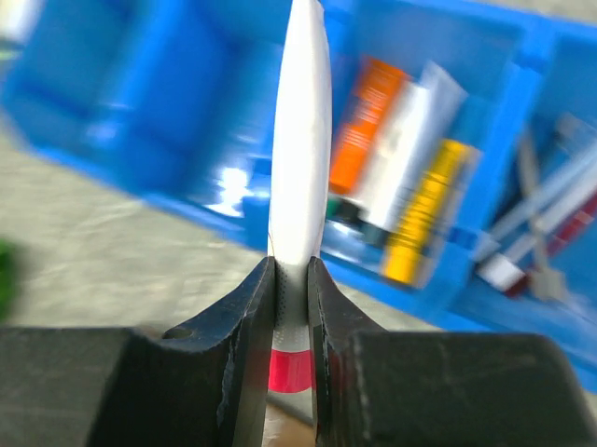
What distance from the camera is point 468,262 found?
0.247 m

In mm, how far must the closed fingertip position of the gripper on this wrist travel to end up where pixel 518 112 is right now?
209

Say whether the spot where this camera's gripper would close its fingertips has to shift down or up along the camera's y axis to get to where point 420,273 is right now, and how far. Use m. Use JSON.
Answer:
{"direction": "down", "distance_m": 0.029}

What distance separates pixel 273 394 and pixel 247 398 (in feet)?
1.078

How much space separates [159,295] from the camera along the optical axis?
1.364 feet

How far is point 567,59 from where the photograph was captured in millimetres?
270

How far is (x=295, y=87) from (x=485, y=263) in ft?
0.931

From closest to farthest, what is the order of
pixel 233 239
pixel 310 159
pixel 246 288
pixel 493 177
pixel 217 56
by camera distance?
pixel 246 288 → pixel 310 159 → pixel 493 177 → pixel 233 239 → pixel 217 56

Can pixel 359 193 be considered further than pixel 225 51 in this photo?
No

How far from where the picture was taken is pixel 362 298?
367mm

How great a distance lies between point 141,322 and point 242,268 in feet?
0.448

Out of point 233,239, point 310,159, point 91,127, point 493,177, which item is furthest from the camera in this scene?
point 91,127

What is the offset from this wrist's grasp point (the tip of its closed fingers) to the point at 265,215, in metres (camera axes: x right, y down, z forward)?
(-0.027, -0.023, 0.143)

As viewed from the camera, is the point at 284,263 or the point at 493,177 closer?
the point at 284,263

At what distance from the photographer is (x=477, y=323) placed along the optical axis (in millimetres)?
294

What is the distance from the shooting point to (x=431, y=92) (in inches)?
12.84

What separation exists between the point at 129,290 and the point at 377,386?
17.79 inches

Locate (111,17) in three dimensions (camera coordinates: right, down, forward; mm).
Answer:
(-235, -247, 438)

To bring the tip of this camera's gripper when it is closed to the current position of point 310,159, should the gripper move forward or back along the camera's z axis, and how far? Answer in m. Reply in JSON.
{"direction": "back", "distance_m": 0.018}

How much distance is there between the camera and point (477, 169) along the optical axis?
0.254m

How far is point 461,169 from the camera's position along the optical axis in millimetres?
352

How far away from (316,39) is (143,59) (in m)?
0.269

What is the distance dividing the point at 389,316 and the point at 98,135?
1.048 ft

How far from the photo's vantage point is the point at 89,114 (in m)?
0.458

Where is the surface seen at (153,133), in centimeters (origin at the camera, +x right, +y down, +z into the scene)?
(-15.0, -8.7, 36.1)

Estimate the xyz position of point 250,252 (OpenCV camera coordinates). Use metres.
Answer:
(-0.060, 0.034, 0.399)

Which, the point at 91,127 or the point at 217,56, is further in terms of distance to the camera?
the point at 91,127
